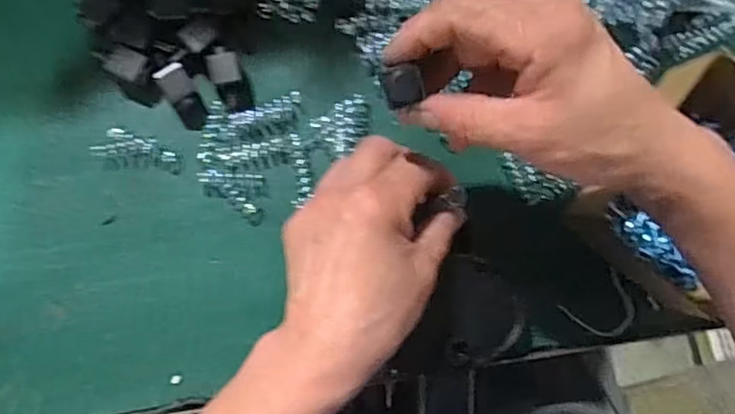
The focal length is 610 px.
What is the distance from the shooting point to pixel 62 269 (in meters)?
0.360

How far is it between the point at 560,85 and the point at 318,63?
182mm

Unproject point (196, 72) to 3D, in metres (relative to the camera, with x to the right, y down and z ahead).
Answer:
(-0.102, -0.081, 0.364)

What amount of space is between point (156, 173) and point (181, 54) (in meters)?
0.072

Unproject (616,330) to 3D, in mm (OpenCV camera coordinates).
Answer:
(160, 79, 391)

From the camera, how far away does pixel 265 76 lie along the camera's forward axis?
37.6 cm

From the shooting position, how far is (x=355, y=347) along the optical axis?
0.273m

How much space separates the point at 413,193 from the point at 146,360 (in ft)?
0.649

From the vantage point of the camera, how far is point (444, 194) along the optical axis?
0.326 m

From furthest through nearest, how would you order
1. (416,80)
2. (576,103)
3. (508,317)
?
(508,317) → (416,80) → (576,103)

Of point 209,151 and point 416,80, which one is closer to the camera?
point 416,80

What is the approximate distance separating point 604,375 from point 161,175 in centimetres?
35.0

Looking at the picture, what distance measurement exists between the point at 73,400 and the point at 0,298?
7.3 centimetres

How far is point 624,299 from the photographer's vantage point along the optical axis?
391 millimetres

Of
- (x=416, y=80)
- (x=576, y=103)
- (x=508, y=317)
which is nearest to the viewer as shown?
(x=576, y=103)

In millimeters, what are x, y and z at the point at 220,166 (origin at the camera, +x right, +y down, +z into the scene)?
(-89, -24, 369)

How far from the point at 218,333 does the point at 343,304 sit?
0.420 feet

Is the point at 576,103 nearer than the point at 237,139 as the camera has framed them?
Yes

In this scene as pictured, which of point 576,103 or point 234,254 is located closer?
point 576,103

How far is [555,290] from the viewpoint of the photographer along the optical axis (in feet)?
1.265

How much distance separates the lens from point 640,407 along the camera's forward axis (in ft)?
1.837

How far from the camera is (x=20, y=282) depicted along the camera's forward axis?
356 mm

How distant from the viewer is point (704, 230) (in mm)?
256
